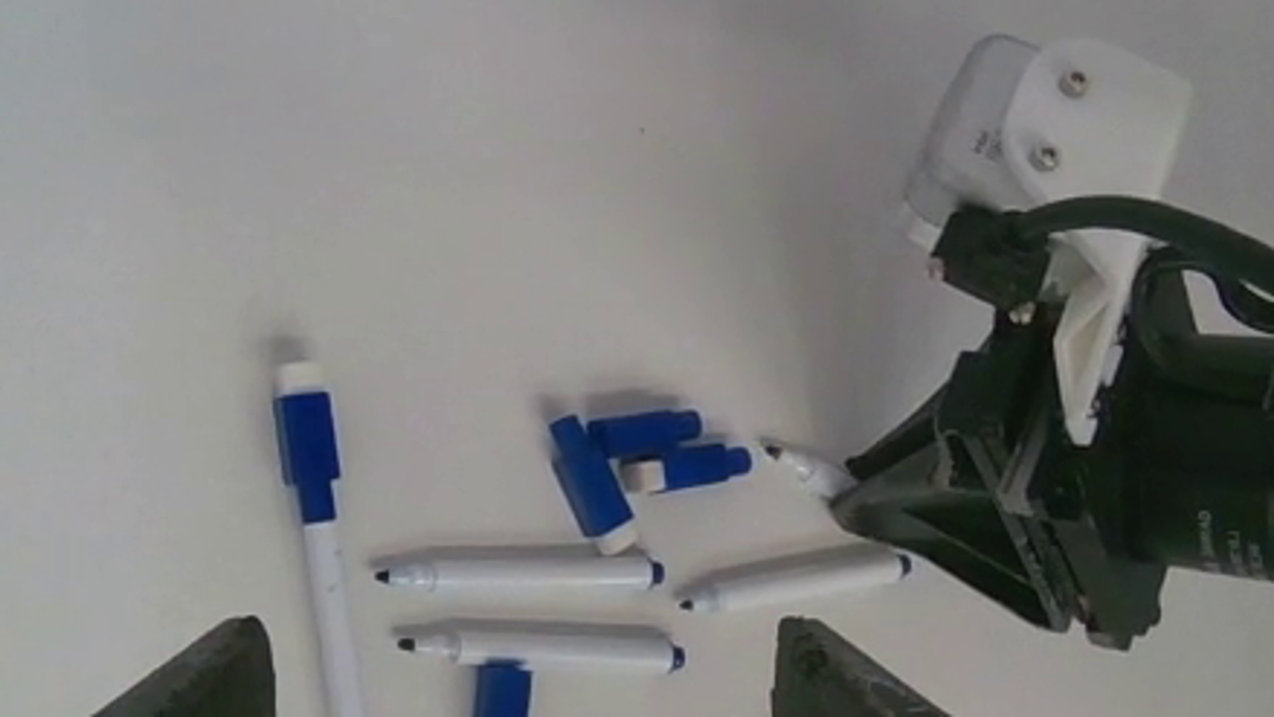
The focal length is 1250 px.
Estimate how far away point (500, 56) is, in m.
0.361
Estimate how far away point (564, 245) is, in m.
0.366
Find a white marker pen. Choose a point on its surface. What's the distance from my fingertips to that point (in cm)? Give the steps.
Where the fingertips would meet: at (521, 642), depth ≈ 14.9 cm
White marker pen: at (454, 573), depth ≈ 34.2 cm
Forward = object depth − fingertip depth = 34.2 − 14.9 = 19.3 cm
Right of the fingertips ≈ -2.0 cm
Down from the fingertips ≈ 0.4 cm
Distance = √(forward² + right² + down²) = √(19.3² + (-2.0)² + 0.4²) = 19.4 cm
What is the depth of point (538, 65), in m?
0.366
